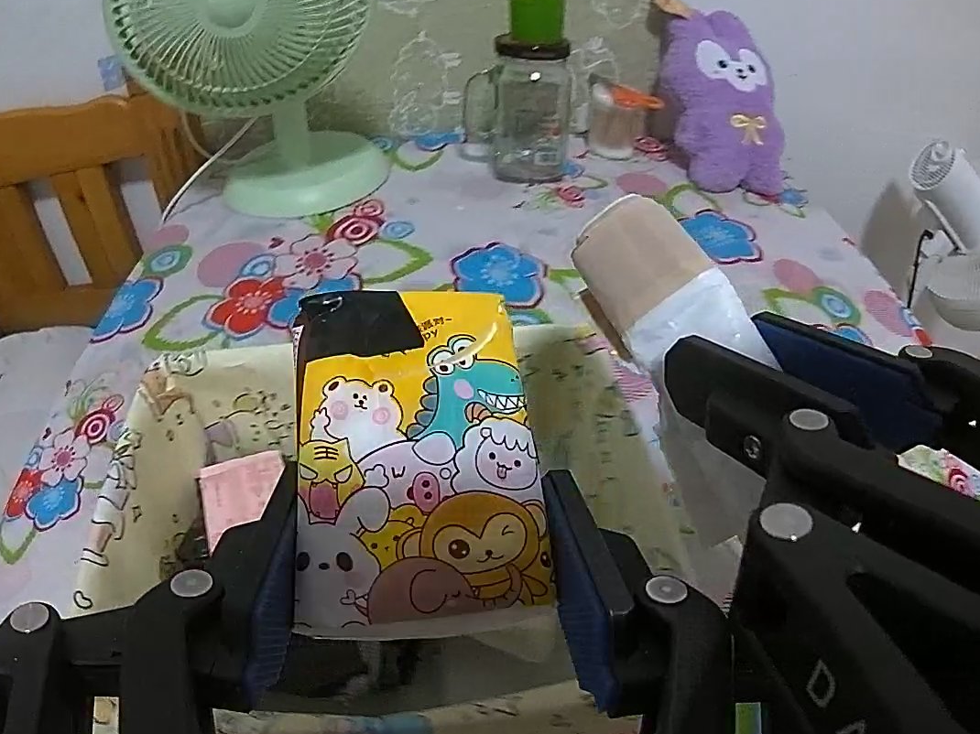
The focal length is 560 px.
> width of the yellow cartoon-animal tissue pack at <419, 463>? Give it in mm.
47mm.
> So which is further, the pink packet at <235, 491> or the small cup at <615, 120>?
The small cup.
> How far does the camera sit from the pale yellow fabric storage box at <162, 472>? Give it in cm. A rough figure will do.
21cm.
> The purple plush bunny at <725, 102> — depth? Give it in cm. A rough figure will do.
50cm.
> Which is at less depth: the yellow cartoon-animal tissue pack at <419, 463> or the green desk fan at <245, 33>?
The yellow cartoon-animal tissue pack.
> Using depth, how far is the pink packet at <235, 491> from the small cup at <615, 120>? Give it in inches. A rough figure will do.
21in.
